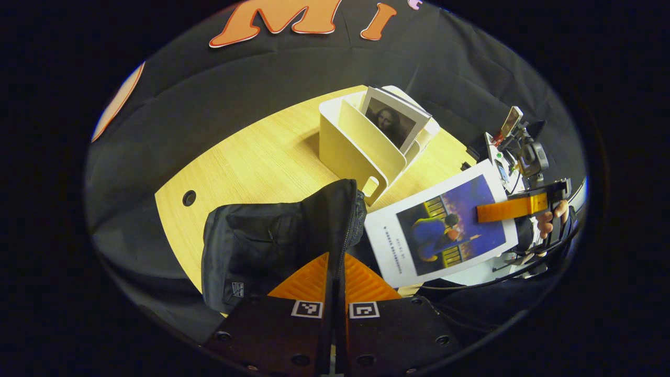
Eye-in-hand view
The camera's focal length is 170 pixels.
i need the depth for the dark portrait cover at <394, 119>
approx. 33.5 cm
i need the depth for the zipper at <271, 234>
approx. 31.1 cm
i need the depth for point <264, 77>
approx. 35.9 cm
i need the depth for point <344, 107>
approx. 36.6 cm
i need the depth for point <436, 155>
approx. 56.8 cm
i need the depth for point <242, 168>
approx. 44.6 cm
